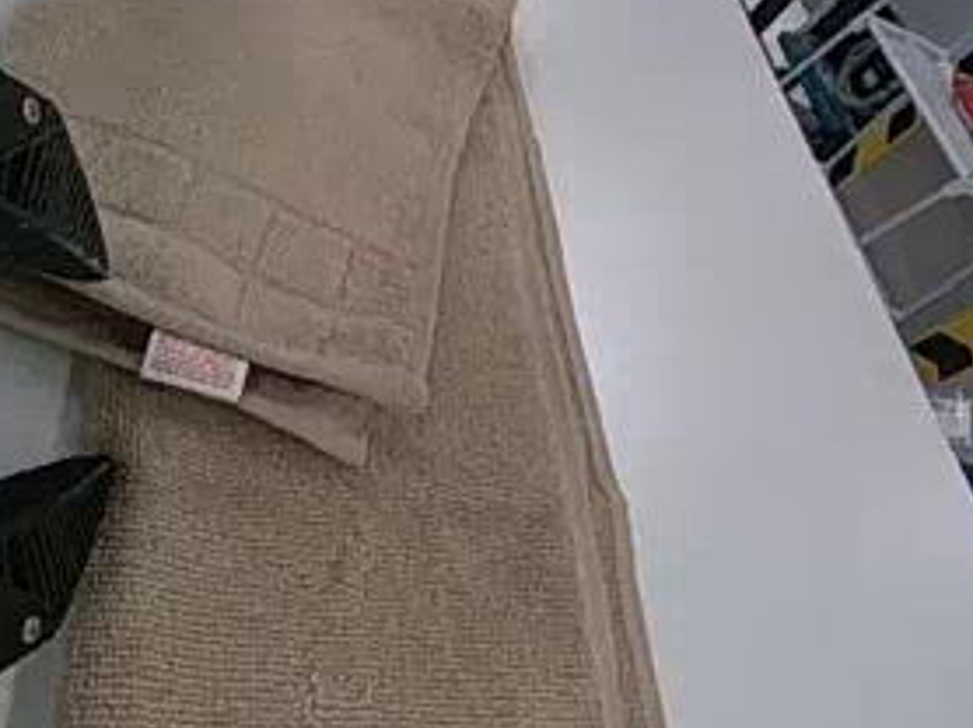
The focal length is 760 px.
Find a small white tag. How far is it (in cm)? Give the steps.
Pixel: (187, 365)
Endpoints: (149, 353), (242, 384)
Apparent span = sqrt((242 - 149)**2 + (384 - 353)**2) = 98 px
Actual span ~ 2.7 cm
Depth = focal length * actual span / apparent span = 760 * 2.7 / 98 = 20.9 cm
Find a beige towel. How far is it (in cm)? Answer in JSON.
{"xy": [264, 75], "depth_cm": 28.7}
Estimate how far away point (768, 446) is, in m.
0.32
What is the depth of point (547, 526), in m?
0.24
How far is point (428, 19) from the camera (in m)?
0.34
